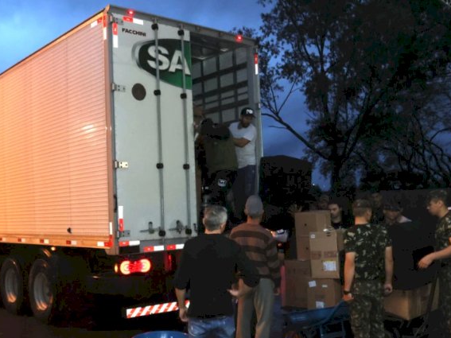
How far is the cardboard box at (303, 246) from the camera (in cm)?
723.4
